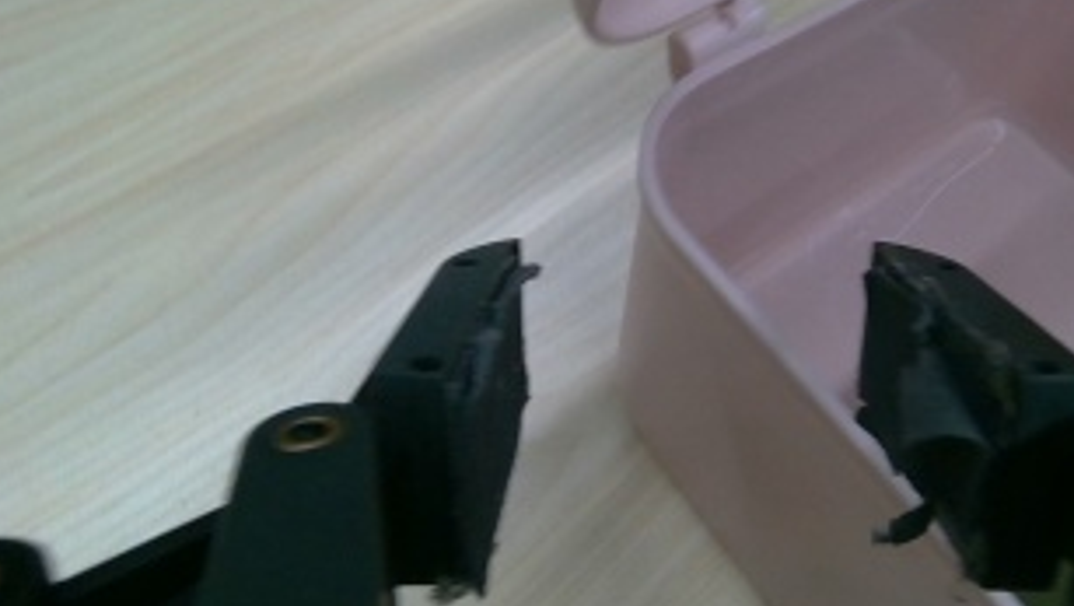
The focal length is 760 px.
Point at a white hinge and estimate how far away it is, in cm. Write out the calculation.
Pixel: (729, 26)
Endpoints: (671, 56), (764, 7)
Size in pixels = √((764 − 671)² + (56 − 7)²) = 105 px
Actual size ≈ 2.3 cm
Distance from the camera = focal length × actual size ÷ size in pixels = 760 × 2.3 ÷ 105 = 16.6 cm
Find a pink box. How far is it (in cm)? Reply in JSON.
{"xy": [1068, 113], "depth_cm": 28.9}
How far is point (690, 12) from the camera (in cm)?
15.2
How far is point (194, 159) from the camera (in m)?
0.274
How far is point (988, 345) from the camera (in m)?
0.077
